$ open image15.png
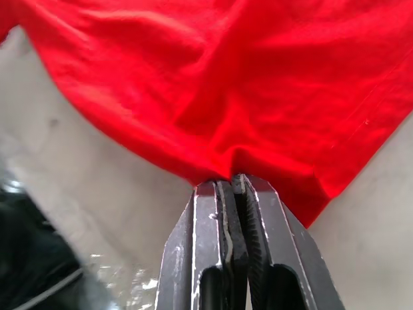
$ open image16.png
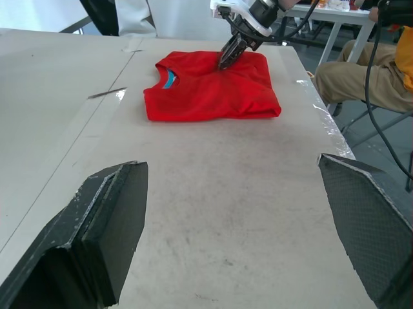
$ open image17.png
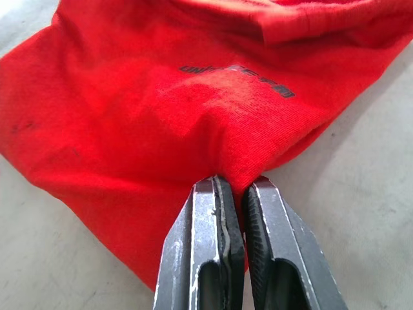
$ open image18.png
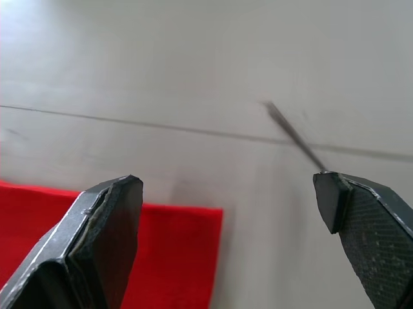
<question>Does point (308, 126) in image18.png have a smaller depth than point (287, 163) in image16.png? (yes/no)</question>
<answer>yes</answer>
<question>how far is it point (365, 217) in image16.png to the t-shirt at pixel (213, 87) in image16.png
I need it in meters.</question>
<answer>0.343 m</answer>
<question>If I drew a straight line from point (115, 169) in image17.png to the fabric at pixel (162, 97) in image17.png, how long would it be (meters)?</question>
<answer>0.045 m</answer>
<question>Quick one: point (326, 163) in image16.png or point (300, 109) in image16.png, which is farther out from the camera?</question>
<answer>point (300, 109) in image16.png</answer>
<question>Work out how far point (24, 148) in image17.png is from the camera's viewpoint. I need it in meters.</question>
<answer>0.147 m</answer>
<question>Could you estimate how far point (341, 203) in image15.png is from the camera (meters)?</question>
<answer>0.107 m</answer>
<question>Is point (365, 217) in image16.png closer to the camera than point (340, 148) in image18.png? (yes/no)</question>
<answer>yes</answer>
